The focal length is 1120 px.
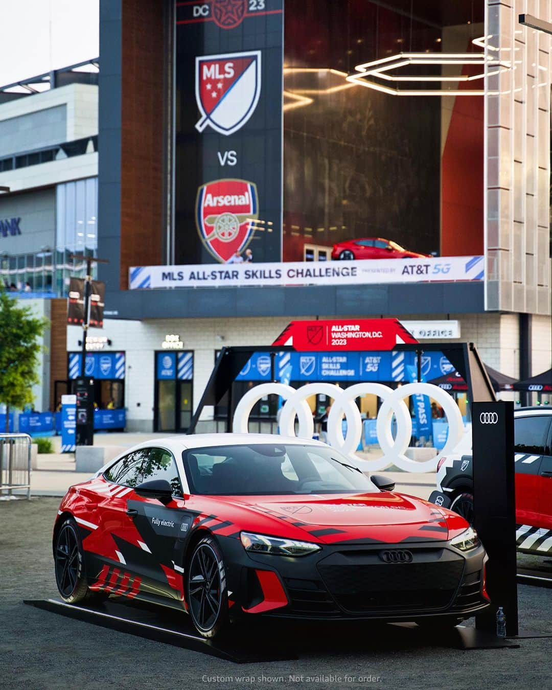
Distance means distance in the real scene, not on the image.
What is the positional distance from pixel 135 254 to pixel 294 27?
1236 centimetres

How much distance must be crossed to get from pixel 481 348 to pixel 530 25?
94.0ft

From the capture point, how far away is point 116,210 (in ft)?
166

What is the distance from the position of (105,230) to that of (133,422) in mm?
8942

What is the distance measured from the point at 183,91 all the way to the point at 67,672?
47.0 metres

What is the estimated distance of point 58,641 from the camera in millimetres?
8188

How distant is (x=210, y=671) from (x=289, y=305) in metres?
39.9

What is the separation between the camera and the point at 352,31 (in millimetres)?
51875

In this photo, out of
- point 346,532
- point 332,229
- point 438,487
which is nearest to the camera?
point 346,532

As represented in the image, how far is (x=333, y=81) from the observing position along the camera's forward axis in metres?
51.1

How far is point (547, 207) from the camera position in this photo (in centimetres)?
4512

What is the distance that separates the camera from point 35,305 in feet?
190

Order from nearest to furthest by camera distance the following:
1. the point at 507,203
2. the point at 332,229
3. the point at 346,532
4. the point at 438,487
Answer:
the point at 346,532 < the point at 438,487 < the point at 507,203 < the point at 332,229

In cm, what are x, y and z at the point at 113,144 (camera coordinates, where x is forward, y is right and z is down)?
(5062, -734, -904)

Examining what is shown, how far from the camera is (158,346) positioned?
51594 millimetres

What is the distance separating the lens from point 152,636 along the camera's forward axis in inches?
322

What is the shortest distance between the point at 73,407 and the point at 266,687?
28685 mm

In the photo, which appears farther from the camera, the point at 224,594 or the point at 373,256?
the point at 373,256

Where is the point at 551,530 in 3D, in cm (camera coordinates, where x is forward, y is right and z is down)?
(1130, 277, 187)

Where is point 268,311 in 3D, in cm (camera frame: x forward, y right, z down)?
(4722, -33, -143)

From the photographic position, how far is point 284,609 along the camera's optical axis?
24.0ft

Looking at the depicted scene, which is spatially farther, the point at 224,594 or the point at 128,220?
the point at 128,220

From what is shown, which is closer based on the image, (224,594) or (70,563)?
(224,594)
